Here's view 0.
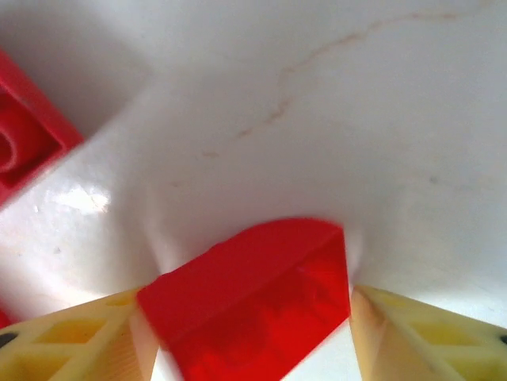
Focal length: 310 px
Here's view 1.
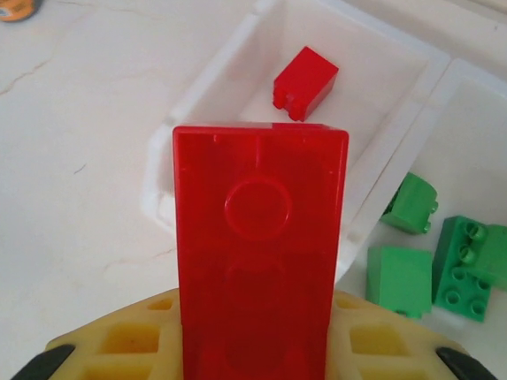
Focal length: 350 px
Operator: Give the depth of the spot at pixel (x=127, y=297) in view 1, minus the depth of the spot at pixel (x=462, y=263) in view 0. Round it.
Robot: 7 in
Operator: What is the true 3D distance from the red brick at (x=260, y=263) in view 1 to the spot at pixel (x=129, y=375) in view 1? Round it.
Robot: about 1 in
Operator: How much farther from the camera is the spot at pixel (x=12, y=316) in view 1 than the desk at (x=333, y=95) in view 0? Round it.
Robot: 7 in
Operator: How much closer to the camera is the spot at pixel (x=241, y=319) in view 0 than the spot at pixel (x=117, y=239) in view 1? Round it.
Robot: 8 in
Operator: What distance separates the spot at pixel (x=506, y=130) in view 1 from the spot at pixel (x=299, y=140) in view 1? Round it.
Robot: about 9 in
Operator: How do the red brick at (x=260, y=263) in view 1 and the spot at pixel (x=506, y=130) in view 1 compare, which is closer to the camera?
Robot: the red brick at (x=260, y=263) in view 1
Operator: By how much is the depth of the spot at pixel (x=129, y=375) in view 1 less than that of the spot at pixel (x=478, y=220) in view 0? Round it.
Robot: 1 in
